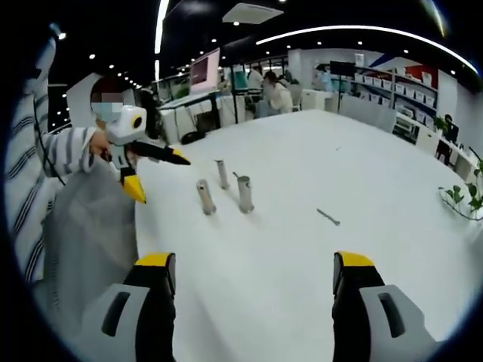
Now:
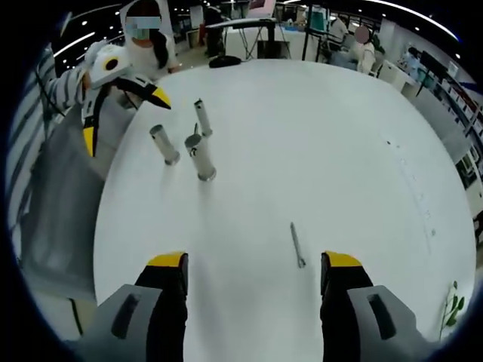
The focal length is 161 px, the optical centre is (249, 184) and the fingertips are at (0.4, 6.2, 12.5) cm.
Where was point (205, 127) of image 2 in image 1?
[224, 181]
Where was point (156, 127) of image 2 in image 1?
[202, 180]
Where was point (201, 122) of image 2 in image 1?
[222, 177]
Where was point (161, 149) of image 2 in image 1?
[203, 201]
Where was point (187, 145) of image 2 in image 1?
[241, 183]
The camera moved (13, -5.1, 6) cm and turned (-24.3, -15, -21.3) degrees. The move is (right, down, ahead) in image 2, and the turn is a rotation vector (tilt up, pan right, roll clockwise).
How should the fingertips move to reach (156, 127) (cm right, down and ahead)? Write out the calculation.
Same point in image 1: (202, 180)
Lens distortion: too large to triangulate
Estimated depth ≈ 17.3 cm
Right of the camera ≈ -12.0 cm
Down from the camera ≈ -7.3 cm
From the fingertips = (right, down, depth) - fingertips = (-12.0, -7.3, 17.3) - (0.4, 6.2, 12.5) = (-12.4, -13.5, 4.8) cm
Between the fingers? no
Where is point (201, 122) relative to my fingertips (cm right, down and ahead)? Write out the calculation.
Same point in image 1: (222, 177)
Lens distortion: small
Without the rotation = (222, 177) rotated by (24.3, 15, 21.3) degrees = (282, 102)
Disparity in x = 282 - 201 = 81 px
Pixels from centre = 282 - 249 = 33 px
Depth = (focal length · move right - pixels from centre · move ahead) / disparity = (161 · 13 - 33 · 6) / 81 = (2093 - 198) / 81 = 1895 / 81 = 23.4 cm
Right of the camera ≈ -7.5 cm
Down from the camera ≈ -9.8 cm
From the fingertips = (right, down, depth) - fingertips = (-7.5, -9.8, 23.4) - (0.4, 6.2, 12.5) = (-7.9, -16.0, 10.9) cm
Between the fingers? no
